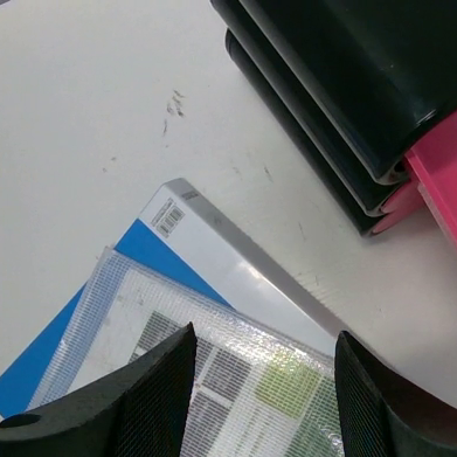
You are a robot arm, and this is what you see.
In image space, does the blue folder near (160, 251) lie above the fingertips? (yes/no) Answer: Yes
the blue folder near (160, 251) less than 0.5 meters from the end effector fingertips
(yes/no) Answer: Yes
